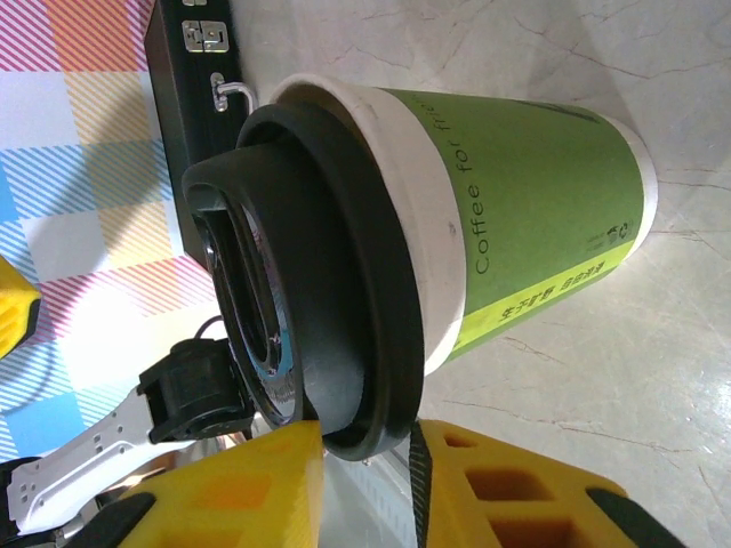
The axial distance from the jaws to the green-printed cup is 3.1 cm.
The gripper-frame move from the fingertips to the black lid is 1.0 cm left, 3.7 cm up and 0.6 cm forward.
To center on the green-printed cup, the arm must translate right.
The up/down move of the end effector in its own frame that lines it up with the green-printed cup is 4.3 cm up.
